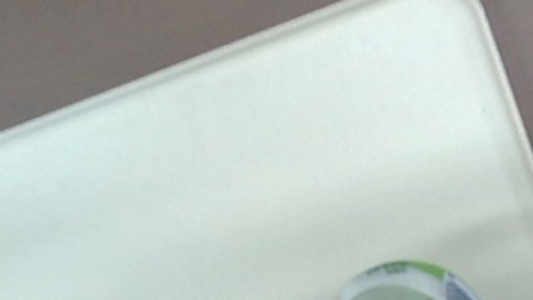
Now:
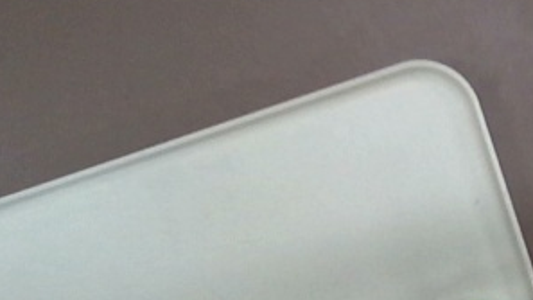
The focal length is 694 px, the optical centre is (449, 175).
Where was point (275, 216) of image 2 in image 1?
[295, 127]
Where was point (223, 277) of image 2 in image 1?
[249, 185]
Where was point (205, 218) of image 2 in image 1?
[230, 130]
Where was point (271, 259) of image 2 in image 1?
[293, 167]
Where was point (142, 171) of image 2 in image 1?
[170, 88]
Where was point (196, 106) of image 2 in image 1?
[216, 25]
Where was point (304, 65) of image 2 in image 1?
out of view
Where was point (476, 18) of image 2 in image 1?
out of view
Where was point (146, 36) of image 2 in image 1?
out of view
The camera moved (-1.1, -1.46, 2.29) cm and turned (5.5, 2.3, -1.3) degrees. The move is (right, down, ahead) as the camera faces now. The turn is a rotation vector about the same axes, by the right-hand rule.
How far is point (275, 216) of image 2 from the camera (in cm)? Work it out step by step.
In image 1: (295, 127)
Lens distortion: small
With the camera's turn undone = (295, 127) rotated by (-5.5, -2.3, 1.3) degrees = (266, 190)
Parallax in y = 190 - 216 = -26 px
Pixels from centre = 190 - 175 = 15 px
Depth = (focal length × move down - pixels from centre × move ahead) / parallax = (694 × (-1.46) - 15 × 2.29) / (-26) = (-1013.24 - 34.35) / (-26) = -1047.59 / (-26) = 40.3 cm
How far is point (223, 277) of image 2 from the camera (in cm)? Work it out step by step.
In image 1: (249, 185)
Lens distortion: small
With the camera's turn undone = (249, 185) rotated by (-5.5, -2.3, 1.3) degrees = (216, 248)
Parallax in y = 248 - 277 = -29 px
Pixels from centre = 248 - 175 = 73 px
Depth = (focal length × move down - pixels from centre × move ahead) / parallax = (694 × (-1.46) - 73 × 2.29) / (-29) = (-1013.24 - 167.17) / (-29) = -1180.41 / (-29) = 40.7 cm
